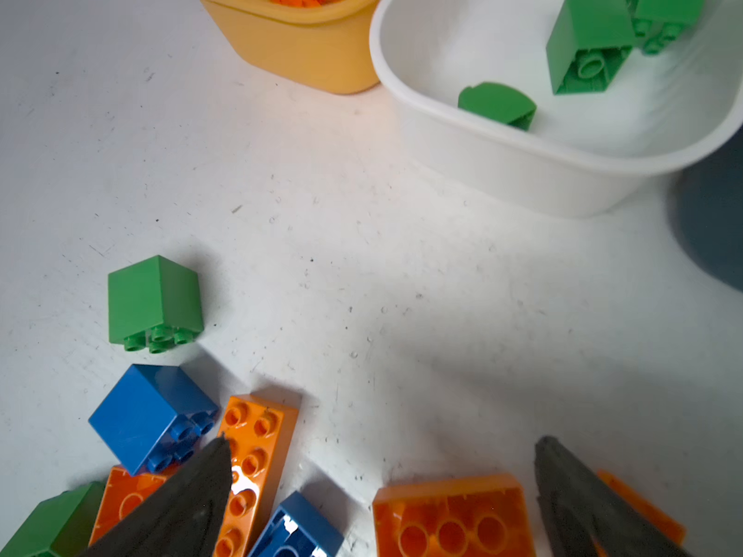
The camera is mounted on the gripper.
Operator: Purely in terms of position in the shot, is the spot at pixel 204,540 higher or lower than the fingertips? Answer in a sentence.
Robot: In the shot, the spot at pixel 204,540 appears lower than the fingertips.
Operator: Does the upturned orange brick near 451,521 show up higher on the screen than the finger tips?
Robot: No.
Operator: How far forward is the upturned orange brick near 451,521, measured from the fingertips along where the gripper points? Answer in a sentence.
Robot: The approach depth from the fingertips to the upturned orange brick near 451,521 is about 1.2 centimeters.
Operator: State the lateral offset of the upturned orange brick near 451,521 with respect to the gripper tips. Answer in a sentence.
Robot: I need to move sideways to line up with the upturned orange brick near 451,521, and the move is 3.0 centimeters to the right.
